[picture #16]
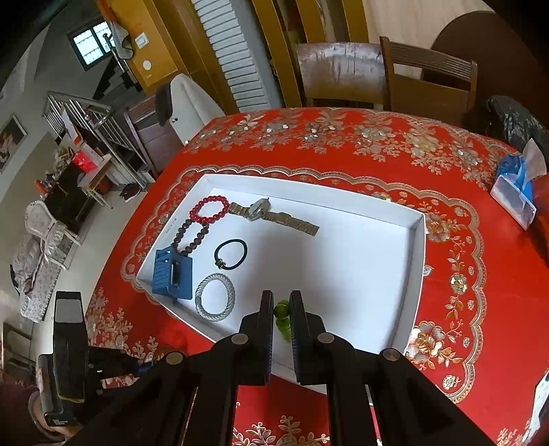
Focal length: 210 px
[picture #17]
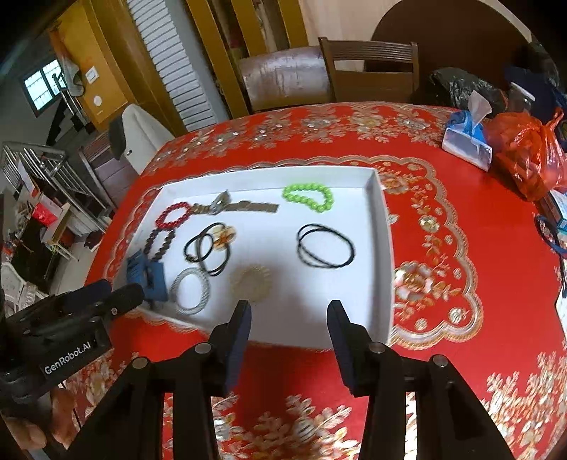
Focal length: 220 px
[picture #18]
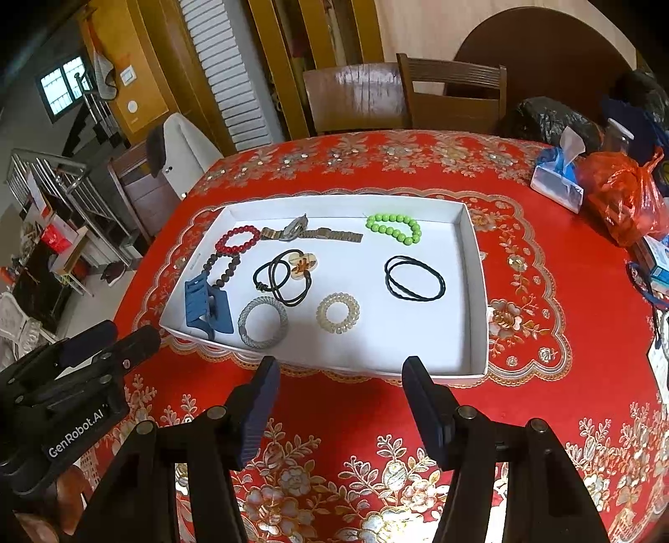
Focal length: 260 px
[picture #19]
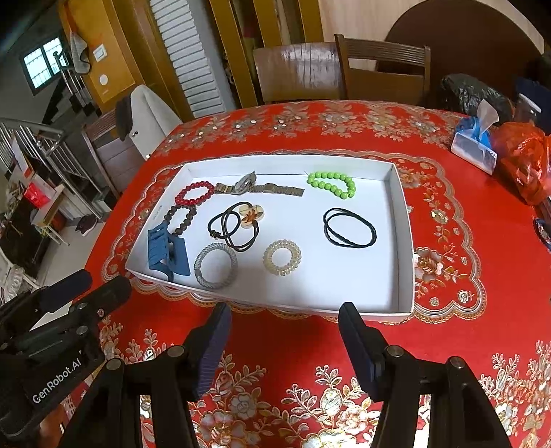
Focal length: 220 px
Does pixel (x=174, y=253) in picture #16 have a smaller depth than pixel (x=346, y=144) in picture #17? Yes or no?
yes
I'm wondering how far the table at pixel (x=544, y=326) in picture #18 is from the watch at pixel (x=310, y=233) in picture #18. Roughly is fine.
about 296 mm
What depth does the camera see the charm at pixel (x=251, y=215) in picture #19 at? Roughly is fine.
about 284 mm
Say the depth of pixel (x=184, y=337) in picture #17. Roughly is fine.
about 211 mm
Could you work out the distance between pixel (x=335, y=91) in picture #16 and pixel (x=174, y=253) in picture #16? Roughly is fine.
about 849 mm
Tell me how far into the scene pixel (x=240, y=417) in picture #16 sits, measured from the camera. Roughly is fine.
about 167 mm
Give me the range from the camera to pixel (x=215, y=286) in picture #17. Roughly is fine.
about 233 mm
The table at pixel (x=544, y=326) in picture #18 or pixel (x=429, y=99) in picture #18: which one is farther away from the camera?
pixel (x=429, y=99) in picture #18
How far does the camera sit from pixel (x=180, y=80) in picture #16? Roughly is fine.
about 570 mm
